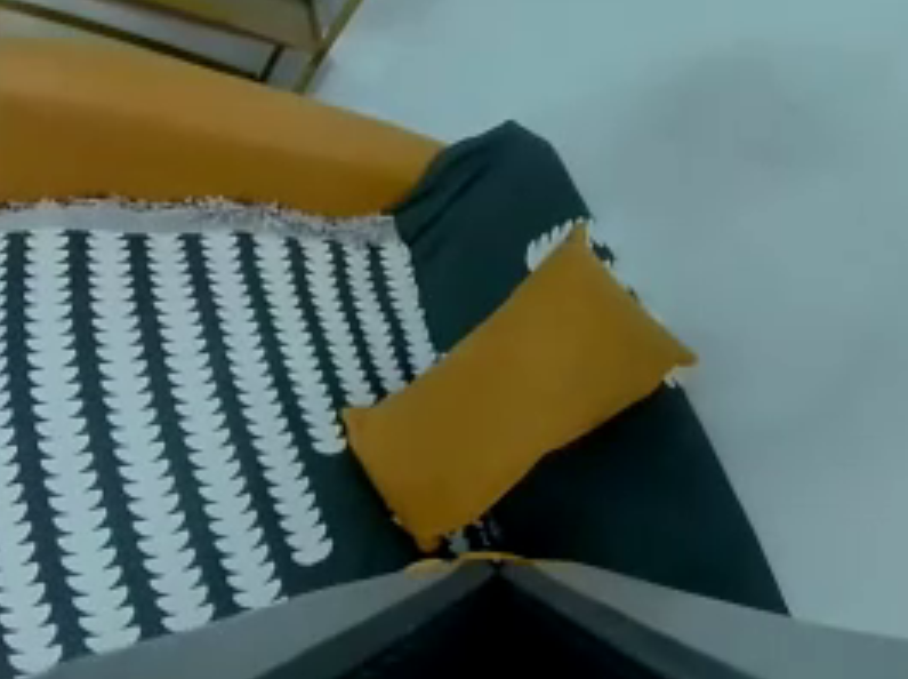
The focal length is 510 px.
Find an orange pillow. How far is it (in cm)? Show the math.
Pixel: (570, 351)
Endpoints: (382, 495), (632, 297)
Size in pixels = √((632 − 382)² + (495 − 297)²) = 319 px
Physical size ≈ 34.8 cm
Distance = focal length × physical size / size in pixels = 510 × 34.8 / 319 = 55.6 cm
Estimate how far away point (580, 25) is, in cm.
77.4
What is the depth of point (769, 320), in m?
0.614
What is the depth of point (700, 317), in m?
0.665
